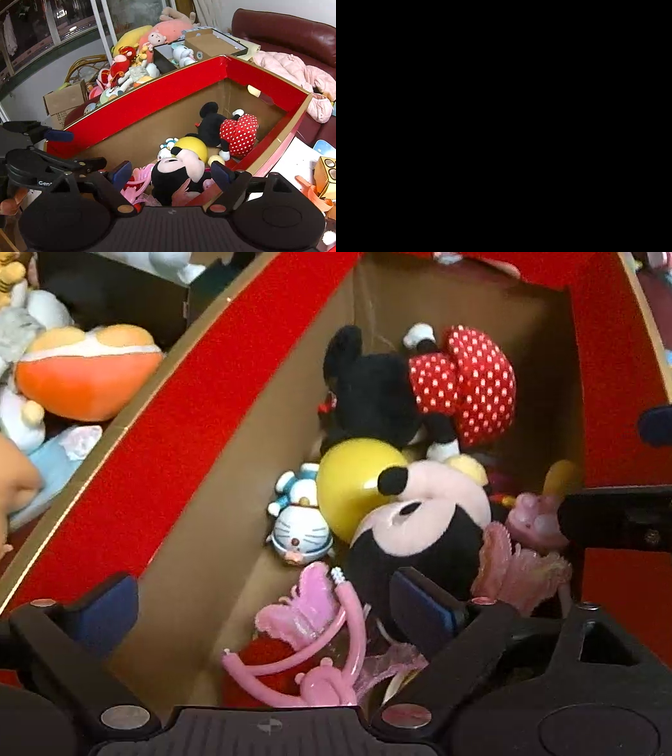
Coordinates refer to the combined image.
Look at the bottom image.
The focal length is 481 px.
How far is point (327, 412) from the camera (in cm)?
48.8
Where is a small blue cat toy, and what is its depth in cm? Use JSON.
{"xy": [298, 522], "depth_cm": 39.7}
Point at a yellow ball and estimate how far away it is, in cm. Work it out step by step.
Location: (350, 483)
Opposite edges: (321, 513), (389, 445)
Span in the image = sqrt((389 - 321)^2 + (513 - 445)^2) = 96 px
Physical span ≈ 8.3 cm
Distance from the camera = focal length * physical span / span in the image = 481 * 8.3 / 96 = 41.6 cm
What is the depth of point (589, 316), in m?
0.313
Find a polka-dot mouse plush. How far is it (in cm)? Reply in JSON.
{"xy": [427, 387], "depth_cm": 42.5}
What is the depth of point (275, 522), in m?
0.412
